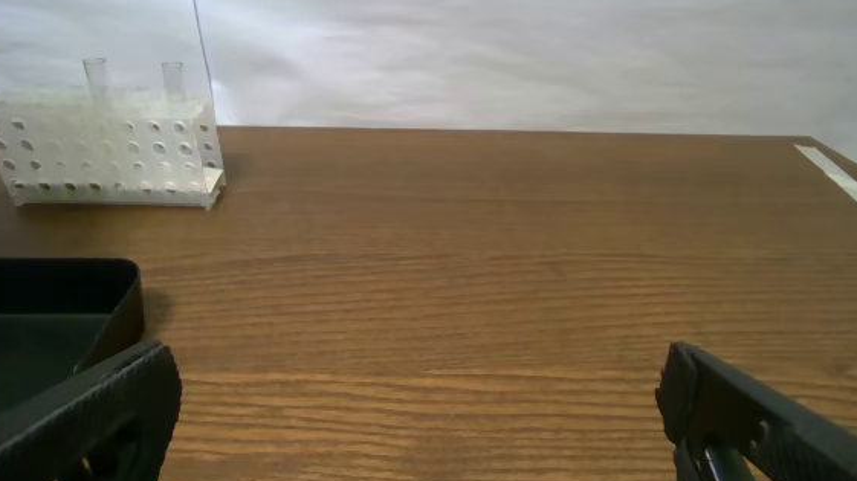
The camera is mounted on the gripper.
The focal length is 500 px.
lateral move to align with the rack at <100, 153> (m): left 0.278
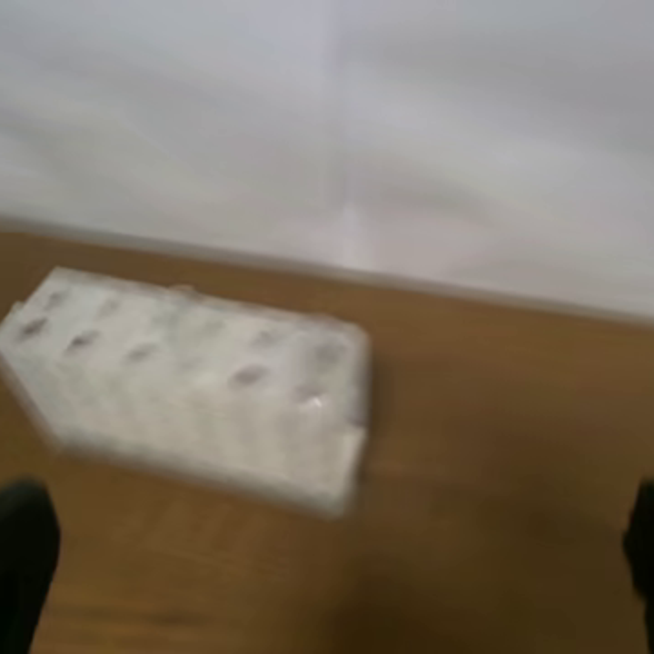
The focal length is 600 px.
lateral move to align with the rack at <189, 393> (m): left 0.074
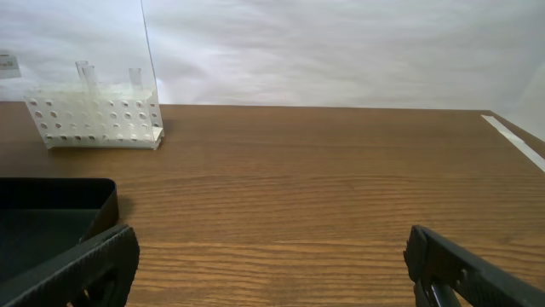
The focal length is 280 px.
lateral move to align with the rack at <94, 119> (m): left 0.278
